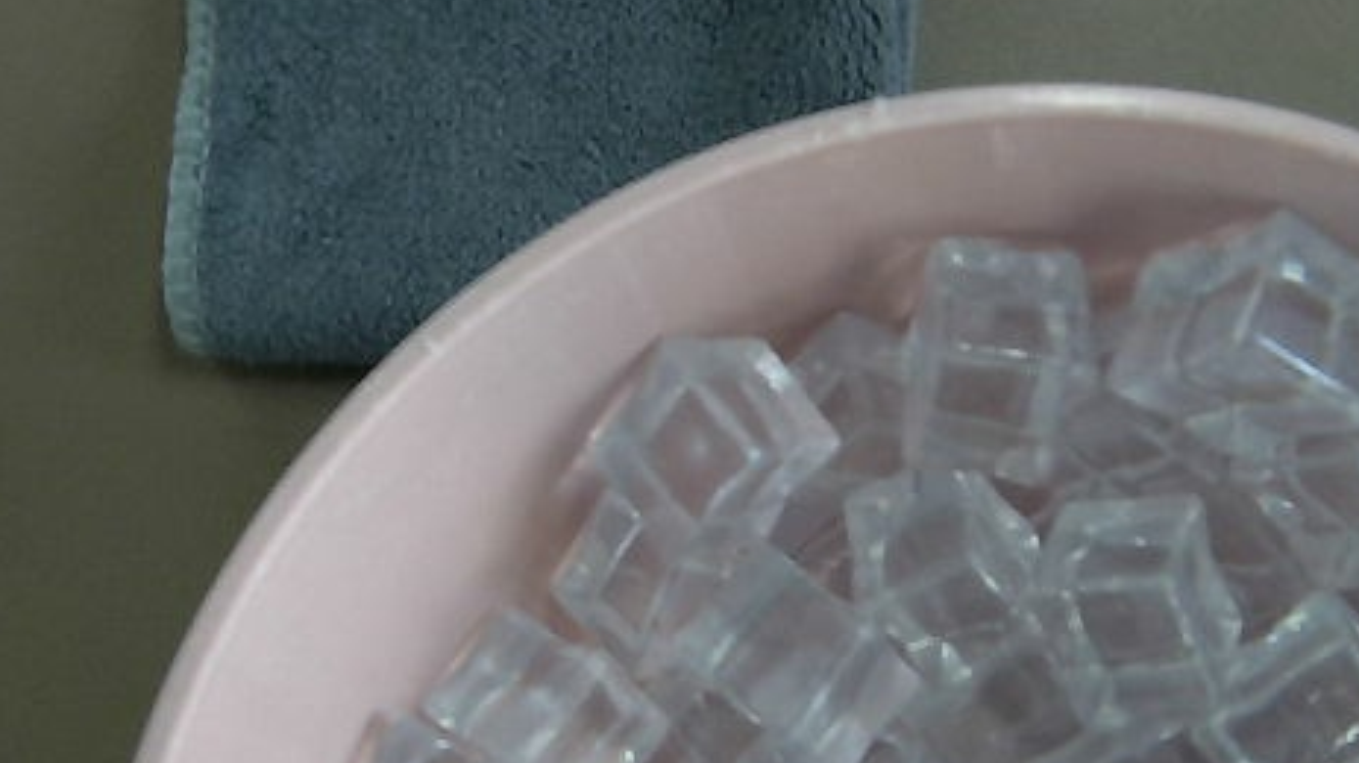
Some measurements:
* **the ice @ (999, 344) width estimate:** 2.4 cm
